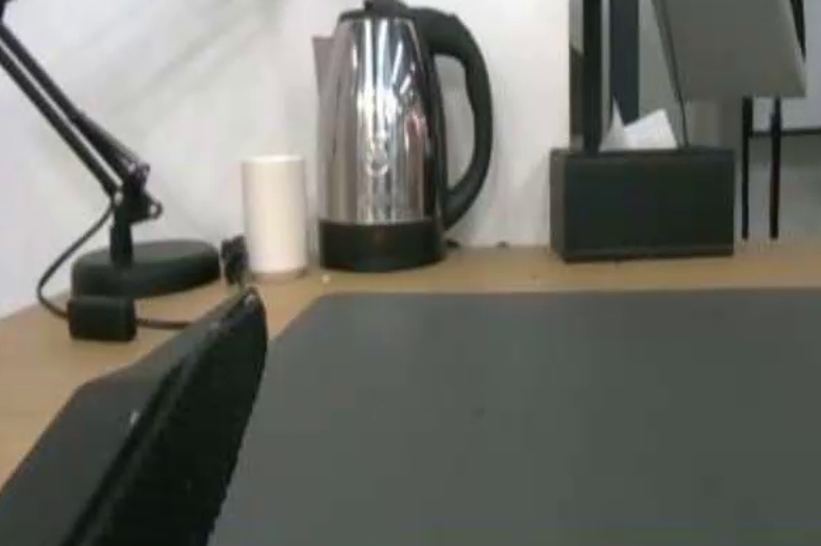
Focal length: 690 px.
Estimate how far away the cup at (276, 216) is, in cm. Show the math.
True size ≈ 6.2 cm
Edge pixels: (245, 219), (306, 215)
Size in the image = √((306 - 245)² + (219 - 215)²) = 61 px
Distance from the camera = focal length × true size / size in the image = 690 × 6.2 / 61 = 70.1 cm
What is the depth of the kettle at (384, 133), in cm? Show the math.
True size ≈ 20.0 cm
Edge pixels: (320, 134), (492, 132)
Size in the image = √((492 - 320)² + (134 - 132)²) = 172 px
Distance from the camera = focal length × true size / size in the image = 690 × 20.0 / 172 = 80.2 cm
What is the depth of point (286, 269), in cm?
72.9
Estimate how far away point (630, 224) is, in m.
0.786
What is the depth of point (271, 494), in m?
0.297
